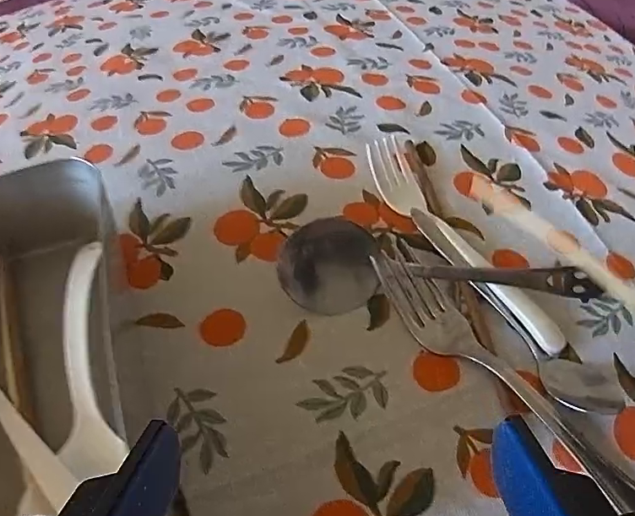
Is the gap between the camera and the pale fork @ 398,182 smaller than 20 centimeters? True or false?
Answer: False
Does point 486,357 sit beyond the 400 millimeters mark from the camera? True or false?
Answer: False
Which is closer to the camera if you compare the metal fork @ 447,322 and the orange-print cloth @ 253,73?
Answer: The metal fork
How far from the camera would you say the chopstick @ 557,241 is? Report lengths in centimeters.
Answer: About 27.2 centimeters
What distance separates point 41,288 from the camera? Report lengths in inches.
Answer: About 9.5 inches
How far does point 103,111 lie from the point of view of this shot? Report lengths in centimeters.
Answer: About 36.1 centimeters
